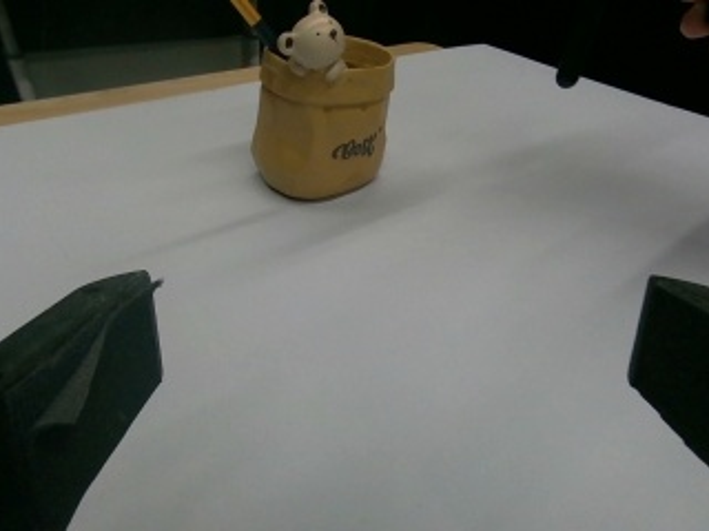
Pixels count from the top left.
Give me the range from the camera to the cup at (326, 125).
The depth is 0.262 m.
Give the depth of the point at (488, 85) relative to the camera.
0.512 m from the camera.
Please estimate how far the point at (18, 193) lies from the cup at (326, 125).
Roughly 0.182 m in a straight line.
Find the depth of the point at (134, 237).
That's 0.249 m.
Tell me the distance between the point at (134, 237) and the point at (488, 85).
Looks like 0.410 m.
